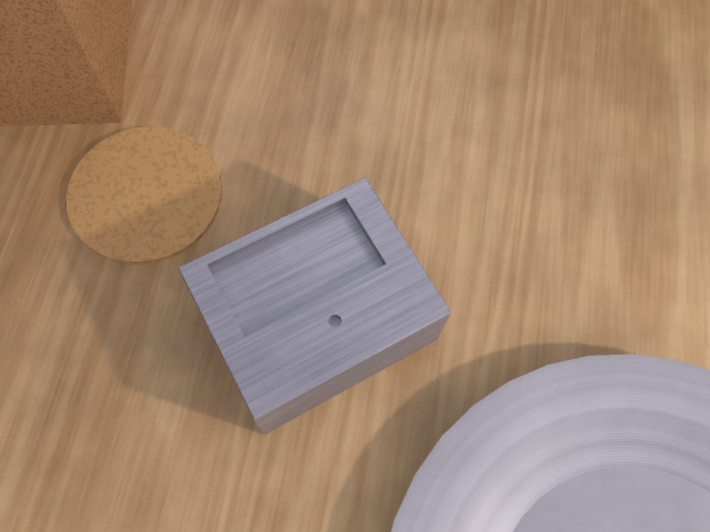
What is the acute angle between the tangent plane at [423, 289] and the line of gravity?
90 degrees
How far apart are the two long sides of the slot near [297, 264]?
4 centimetres
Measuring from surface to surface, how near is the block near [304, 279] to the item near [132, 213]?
3 centimetres
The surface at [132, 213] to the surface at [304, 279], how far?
13 centimetres
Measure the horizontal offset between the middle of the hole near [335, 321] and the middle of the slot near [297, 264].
4 centimetres
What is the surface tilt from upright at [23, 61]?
0 degrees
